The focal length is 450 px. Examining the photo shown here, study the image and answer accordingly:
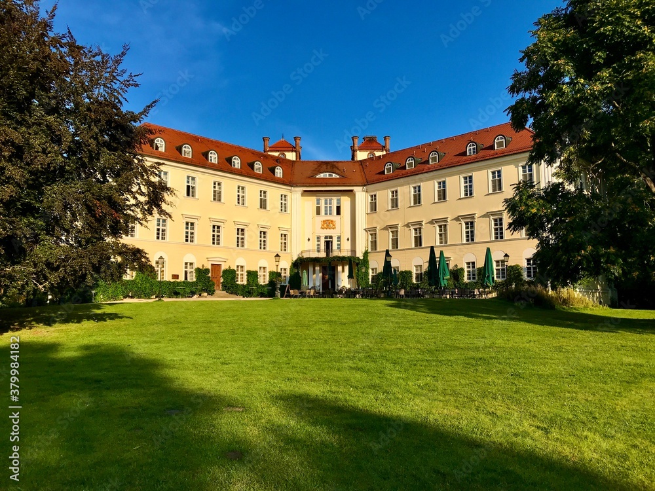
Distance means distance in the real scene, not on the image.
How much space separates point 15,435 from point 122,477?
1.89 meters

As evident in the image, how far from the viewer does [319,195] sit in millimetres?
45469

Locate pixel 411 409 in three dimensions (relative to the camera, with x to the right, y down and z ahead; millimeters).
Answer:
(1042, 2046, 5613)

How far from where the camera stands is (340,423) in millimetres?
5098

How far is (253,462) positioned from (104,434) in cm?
185

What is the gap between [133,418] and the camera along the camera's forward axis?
5.29 meters

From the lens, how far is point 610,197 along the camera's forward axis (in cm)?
1505

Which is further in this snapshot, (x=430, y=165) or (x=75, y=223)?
(x=430, y=165)

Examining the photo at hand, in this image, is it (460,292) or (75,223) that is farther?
(460,292)

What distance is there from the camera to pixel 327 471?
12.9ft

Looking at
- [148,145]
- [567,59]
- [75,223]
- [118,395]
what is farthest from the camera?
[148,145]

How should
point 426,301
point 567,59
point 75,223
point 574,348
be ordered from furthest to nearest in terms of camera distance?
point 426,301 > point 567,59 > point 75,223 > point 574,348

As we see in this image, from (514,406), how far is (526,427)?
0.77 meters

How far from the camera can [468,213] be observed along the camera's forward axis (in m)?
37.6

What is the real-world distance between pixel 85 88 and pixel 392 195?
1283 inches

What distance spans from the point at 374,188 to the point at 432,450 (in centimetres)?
4096

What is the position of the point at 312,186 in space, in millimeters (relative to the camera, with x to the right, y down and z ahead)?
(-1471, -5918, 44938)

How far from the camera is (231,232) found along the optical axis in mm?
40844

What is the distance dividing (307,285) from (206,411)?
3336 cm

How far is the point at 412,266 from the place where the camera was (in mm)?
40500

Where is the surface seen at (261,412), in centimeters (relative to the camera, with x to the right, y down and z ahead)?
(-80, 203, 545)

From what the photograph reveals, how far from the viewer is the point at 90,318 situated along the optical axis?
16.3 m

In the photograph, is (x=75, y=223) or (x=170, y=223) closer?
(x=75, y=223)
